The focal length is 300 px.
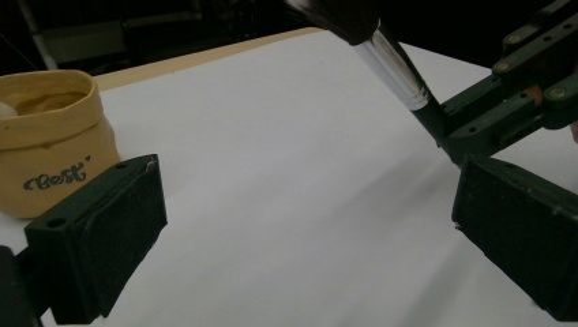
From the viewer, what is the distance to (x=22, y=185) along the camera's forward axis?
184 millimetres

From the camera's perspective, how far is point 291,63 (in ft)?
1.459

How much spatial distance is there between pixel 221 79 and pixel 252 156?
16.8 centimetres

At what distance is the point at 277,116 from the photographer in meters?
0.329

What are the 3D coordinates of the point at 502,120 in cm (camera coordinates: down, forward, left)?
(-2.1, 14.1, -10.3)

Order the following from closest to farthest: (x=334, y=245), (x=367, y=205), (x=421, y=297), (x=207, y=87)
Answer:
1. (x=421, y=297)
2. (x=334, y=245)
3. (x=367, y=205)
4. (x=207, y=87)

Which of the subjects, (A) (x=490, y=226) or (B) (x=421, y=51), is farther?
(B) (x=421, y=51)

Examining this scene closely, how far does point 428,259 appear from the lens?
200 mm

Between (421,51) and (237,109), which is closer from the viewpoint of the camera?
(237,109)

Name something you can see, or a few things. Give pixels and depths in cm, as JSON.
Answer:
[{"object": "brush", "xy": [382, 56], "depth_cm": 11.6}]

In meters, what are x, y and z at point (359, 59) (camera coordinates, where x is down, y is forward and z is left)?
(-0.170, 0.480, -0.114)

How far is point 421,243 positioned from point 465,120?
0.094 m

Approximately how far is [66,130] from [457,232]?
275mm

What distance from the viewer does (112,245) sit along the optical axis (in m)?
0.068

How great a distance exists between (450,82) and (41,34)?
5.128ft

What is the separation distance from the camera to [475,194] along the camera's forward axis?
0.083 meters

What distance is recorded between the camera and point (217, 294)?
172 mm

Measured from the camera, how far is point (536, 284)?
2.64 inches
